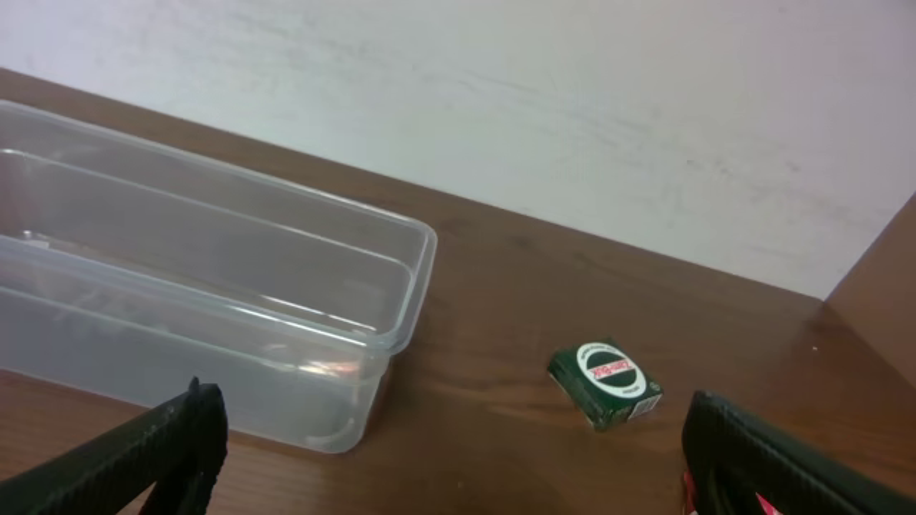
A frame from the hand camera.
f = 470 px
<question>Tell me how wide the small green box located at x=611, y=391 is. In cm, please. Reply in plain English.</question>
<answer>A grasp on the small green box located at x=611, y=391 requires a jaw opening of about 6.3 cm.</answer>
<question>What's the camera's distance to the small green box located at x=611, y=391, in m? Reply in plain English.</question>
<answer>In this image, the depth of the small green box located at x=611, y=391 is roughly 0.335 m.</answer>
